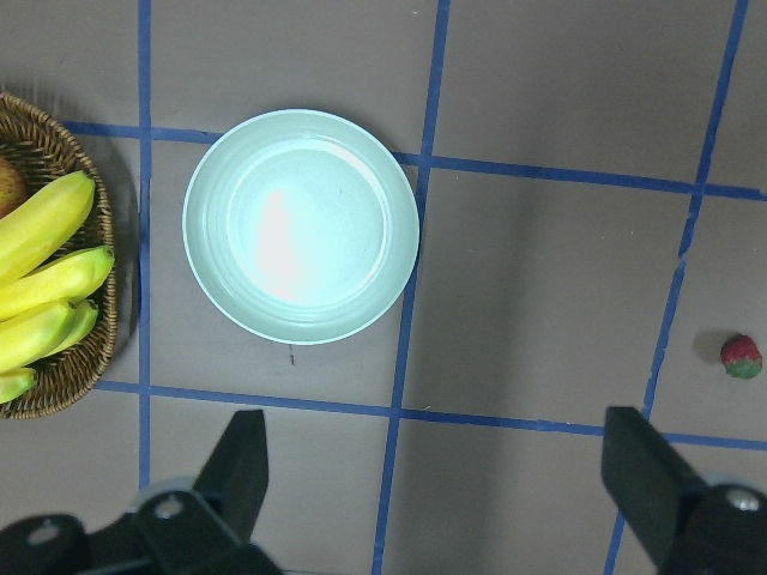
**Question:** Forward gap along the gripper's axis between gripper tips and the plate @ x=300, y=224 (inches)? Round it.
**Answer:** 13 inches

**Question:** With depth held fixed, what translation aligns the gripper with the plate (inches)? Round it.
**Answer:** 4 inches left, then 1 inch up

**Question:** What's the camera's distance to the strawberry @ x=741, y=358 (inches)? Round it.
**Answer:** 19 inches

**Question:** am i left of the strawberry @ x=741, y=358
**Answer:** yep

